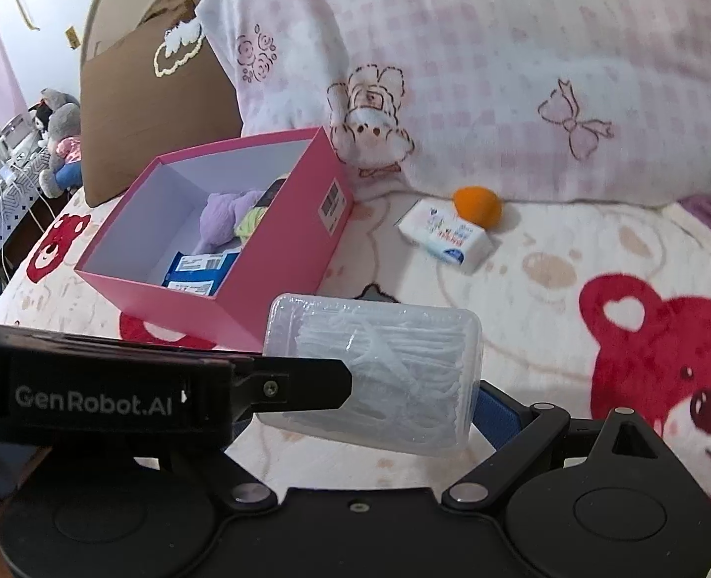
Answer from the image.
Measured from the camera, the open pink box seen at (282, 256) is 30 cm away.
Of point (423, 26) and point (674, 248), the camera is farther from point (423, 26).
Taking point (461, 402) as the reference, point (595, 242) is farther away by 16 cm.
